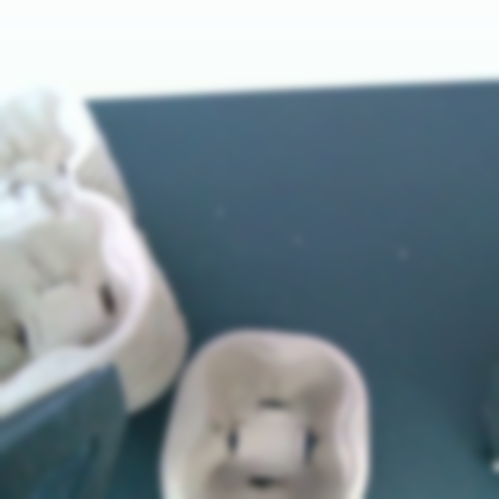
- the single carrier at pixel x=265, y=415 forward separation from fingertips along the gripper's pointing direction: 11.4 centimeters.
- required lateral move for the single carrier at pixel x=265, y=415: Left.
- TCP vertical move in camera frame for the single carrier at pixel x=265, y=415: Down.
